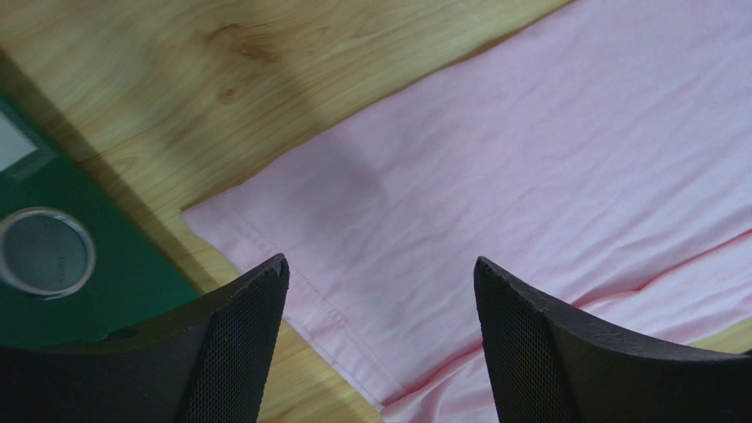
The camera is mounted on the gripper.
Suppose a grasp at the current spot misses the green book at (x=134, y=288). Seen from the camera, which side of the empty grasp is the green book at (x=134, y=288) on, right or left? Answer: left
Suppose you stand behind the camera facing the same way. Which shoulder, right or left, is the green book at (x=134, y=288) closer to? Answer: left
